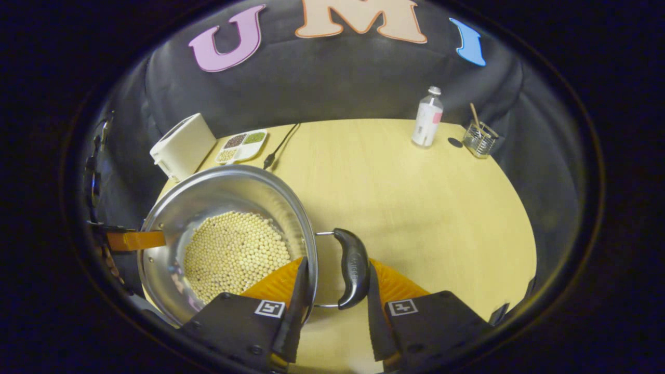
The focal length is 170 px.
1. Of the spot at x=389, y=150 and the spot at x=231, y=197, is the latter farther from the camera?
No.
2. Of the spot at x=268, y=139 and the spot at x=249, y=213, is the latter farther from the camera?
No.
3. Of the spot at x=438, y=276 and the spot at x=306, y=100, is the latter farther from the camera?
Yes.
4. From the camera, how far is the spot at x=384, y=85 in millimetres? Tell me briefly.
From the viewpoint of this photo, the spot at x=384, y=85 is 383 millimeters away.
